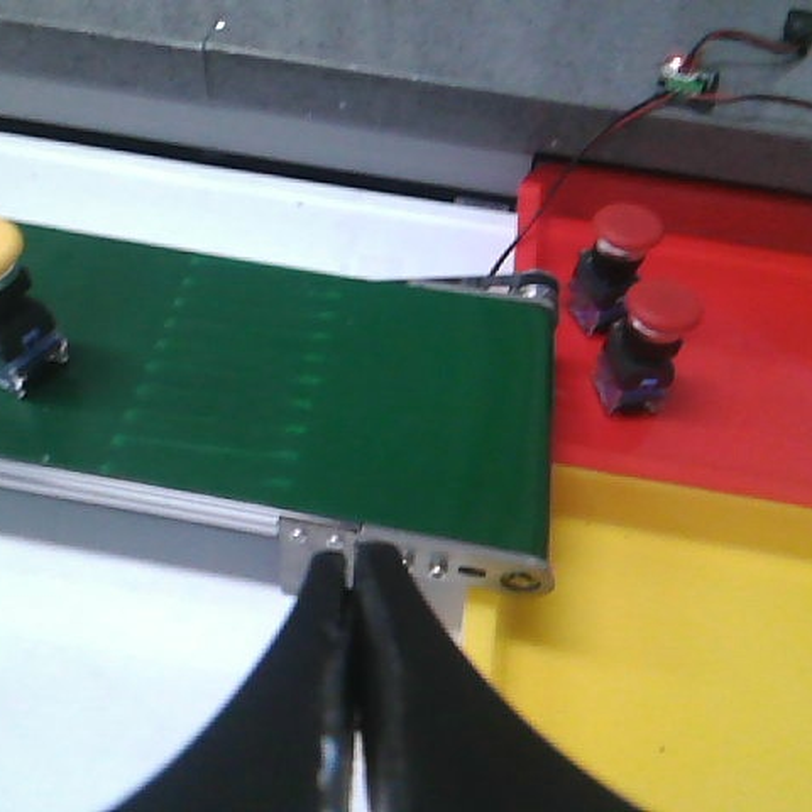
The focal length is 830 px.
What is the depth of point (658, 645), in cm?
38.6
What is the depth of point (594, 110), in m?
0.509
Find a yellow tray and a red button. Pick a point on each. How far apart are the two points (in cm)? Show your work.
Yellow tray: pixel (704, 658), depth ≈ 38.3 cm
Red button: pixel (630, 227), depth ≈ 46.0 cm
Gap in the image plane ≈ 21.2 cm
Depth gap = 46.0 − 38.3 = 7.7 cm
Total distance = √(gap in the image plane² + depth gap²) = √(21.2² + 7.7²) = 22.6 cm
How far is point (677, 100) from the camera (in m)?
0.509
